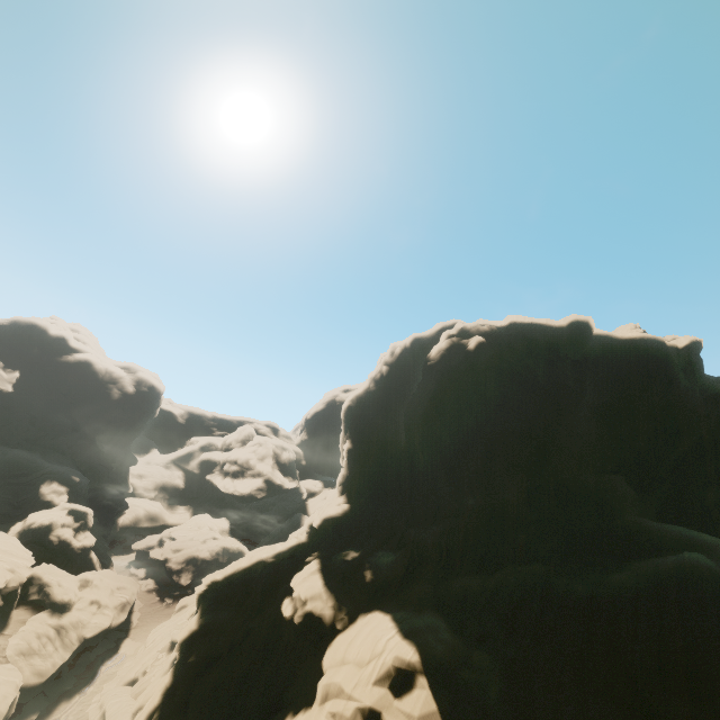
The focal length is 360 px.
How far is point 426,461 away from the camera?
32.7 metres

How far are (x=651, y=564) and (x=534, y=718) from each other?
12.1m

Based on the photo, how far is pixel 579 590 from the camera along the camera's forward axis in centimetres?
2366

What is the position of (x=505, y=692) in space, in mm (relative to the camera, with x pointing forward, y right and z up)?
(19812, 8018, -18296)

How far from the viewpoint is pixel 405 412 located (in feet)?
105

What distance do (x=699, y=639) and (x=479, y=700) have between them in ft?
41.2

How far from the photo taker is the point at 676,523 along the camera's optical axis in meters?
28.3

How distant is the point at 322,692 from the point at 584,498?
72.6 feet

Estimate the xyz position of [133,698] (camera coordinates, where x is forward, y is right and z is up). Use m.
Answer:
(31.08, -19.57, -29.18)

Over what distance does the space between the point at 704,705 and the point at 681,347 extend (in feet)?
98.4

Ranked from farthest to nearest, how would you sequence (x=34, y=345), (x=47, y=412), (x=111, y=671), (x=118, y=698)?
(x=34, y=345) > (x=47, y=412) > (x=111, y=671) > (x=118, y=698)

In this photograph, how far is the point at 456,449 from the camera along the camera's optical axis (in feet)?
102

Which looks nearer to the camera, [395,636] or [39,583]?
[395,636]

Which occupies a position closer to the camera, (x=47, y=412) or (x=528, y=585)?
(x=528, y=585)

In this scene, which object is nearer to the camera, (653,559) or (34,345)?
(653,559)

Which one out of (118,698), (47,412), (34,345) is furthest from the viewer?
(34,345)

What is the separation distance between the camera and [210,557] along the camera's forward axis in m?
60.6

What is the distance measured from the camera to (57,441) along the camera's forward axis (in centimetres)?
6494

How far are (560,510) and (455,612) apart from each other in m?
11.3

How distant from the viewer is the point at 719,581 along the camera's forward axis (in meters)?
21.2

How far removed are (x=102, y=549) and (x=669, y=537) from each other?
6715 cm

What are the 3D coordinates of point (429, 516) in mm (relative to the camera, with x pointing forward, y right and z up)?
(32875, 6318, -14331)

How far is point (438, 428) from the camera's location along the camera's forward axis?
3086 centimetres
